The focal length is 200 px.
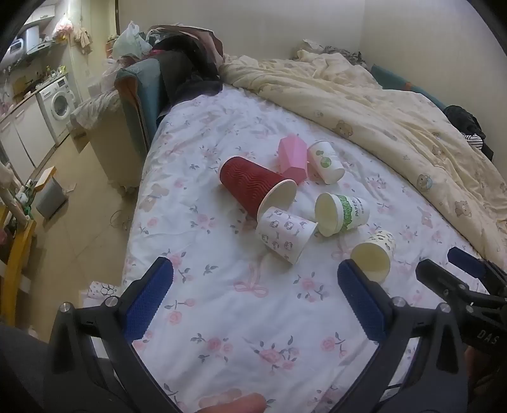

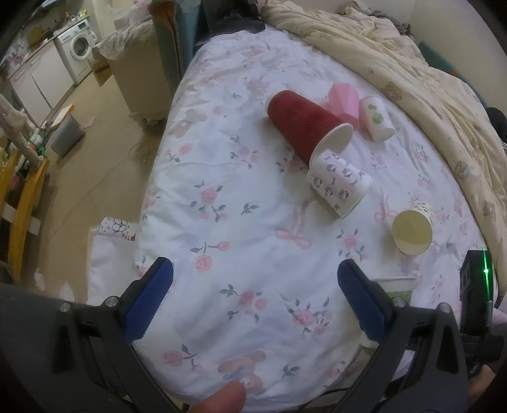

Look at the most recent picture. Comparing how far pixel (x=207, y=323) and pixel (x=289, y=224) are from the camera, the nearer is pixel (x=207, y=323).
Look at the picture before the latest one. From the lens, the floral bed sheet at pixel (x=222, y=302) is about 23.1 cm away.
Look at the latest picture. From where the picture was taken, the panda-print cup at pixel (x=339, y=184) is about 21.1 cm away.
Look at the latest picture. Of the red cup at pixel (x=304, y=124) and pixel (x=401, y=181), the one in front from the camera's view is the red cup at pixel (x=304, y=124).
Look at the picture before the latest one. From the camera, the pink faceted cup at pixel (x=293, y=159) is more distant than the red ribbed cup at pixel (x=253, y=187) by 8.7 cm.
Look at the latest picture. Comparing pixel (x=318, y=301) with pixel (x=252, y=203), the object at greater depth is pixel (x=252, y=203).
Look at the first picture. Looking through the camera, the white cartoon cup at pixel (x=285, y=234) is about 24.9 cm away.
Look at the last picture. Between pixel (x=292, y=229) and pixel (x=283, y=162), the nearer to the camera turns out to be pixel (x=292, y=229).
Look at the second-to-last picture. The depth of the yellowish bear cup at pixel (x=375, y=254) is 23.8 cm.
